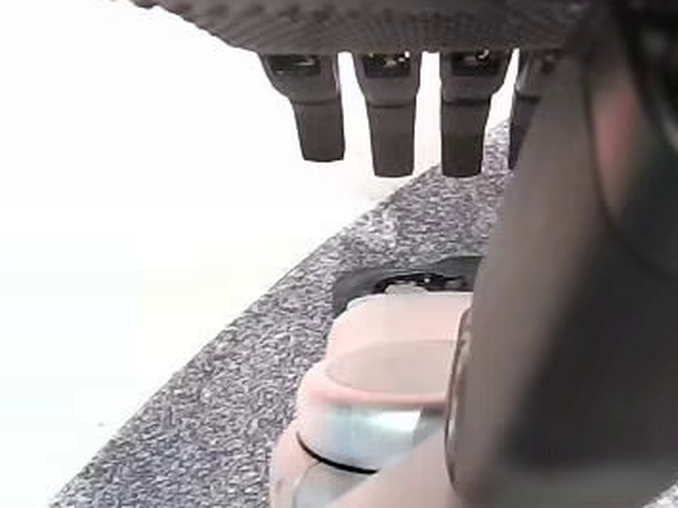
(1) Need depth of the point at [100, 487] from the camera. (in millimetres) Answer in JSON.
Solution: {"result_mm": 512}
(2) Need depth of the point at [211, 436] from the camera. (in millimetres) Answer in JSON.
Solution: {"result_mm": 507}
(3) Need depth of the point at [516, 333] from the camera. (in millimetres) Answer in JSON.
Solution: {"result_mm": 77}
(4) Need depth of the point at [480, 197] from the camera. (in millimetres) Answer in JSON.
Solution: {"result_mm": 499}
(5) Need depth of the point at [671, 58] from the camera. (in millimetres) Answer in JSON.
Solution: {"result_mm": 51}
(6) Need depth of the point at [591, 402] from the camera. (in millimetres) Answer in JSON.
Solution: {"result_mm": 73}
